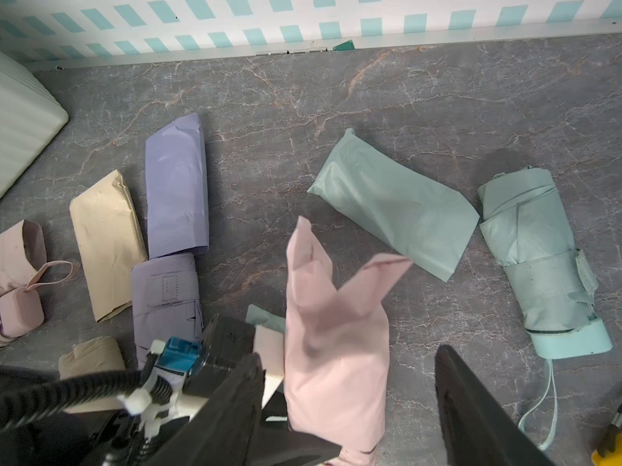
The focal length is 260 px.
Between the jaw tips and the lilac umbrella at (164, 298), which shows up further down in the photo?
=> The jaw tips
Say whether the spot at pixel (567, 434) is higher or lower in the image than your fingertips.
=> Lower
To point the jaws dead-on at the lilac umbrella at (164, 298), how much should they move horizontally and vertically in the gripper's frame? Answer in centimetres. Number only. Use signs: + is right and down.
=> [-19.7, 10.5]
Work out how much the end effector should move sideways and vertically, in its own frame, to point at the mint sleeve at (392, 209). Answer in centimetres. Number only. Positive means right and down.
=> [4.9, 2.1]
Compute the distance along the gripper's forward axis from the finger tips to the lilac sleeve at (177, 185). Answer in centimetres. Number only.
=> 24.4
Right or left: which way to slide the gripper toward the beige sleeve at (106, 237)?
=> left
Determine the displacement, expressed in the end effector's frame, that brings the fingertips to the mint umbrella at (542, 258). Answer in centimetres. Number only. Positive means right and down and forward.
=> [17.1, 3.7, 13.0]
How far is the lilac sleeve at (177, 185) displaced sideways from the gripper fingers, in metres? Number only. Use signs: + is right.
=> -0.208
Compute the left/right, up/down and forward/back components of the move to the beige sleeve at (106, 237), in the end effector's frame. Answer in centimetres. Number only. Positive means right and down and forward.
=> [-30.6, 7.4, 22.6]
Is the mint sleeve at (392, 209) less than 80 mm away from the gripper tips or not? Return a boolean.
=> False
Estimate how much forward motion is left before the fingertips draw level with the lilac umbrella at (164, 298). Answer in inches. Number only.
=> 6.2
